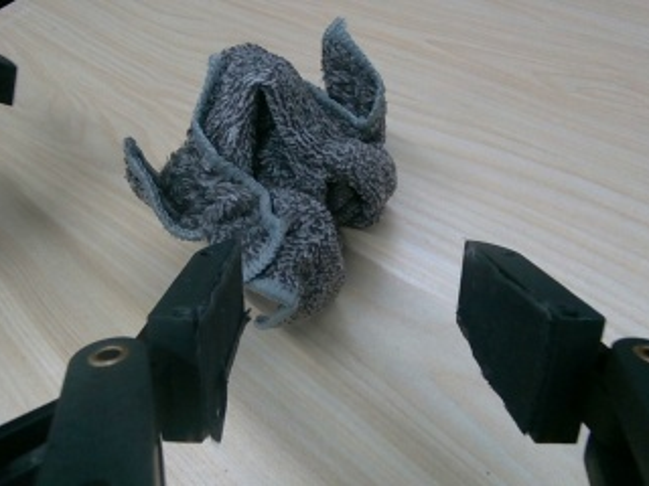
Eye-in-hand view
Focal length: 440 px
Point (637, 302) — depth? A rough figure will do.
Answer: 182mm.
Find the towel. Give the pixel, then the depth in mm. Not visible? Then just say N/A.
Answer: (276, 183), 183mm
